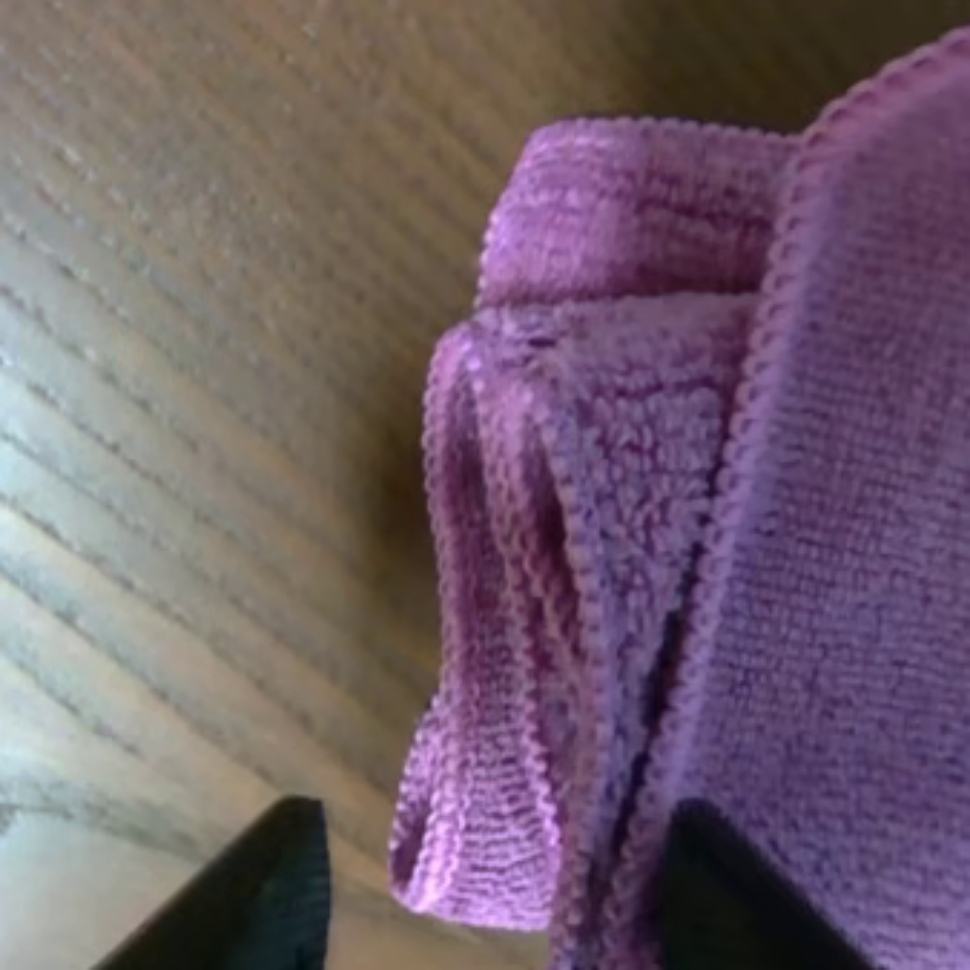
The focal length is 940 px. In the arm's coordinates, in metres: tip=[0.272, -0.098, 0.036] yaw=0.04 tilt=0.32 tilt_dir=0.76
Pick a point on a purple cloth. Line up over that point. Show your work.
Purple cloth: at (916, 540)
Spot straight below the gripper: (402, 662)
Offset right in the picture ≈ 0.053 m
Offset up in the picture ≈ 0.028 m
Picture right, in the arm's axes = (cos(yaw), sin(yaw)) = (cos(0.04), sin(0.04)) = (0.999, 0.040)
Picture up, in the arm's axes = (-sin(yaw), cos(yaw)) = (-0.040, 0.999)
Move = offset right × picture right + offset up × picture up = 0.053 × (0.999, 0.040) + 0.028 × (-0.040, 0.999) = (0.052, 0.030) m
New position = tip + move = (0.272, -0.098) + (0.052, 0.030) = (0.324, -0.068) m
Distance to move = √(0.052² + 0.030²) = 0.060 m
Lined up to begin with (within 0.02 m)? 0.060 ≥ 0.02, so no
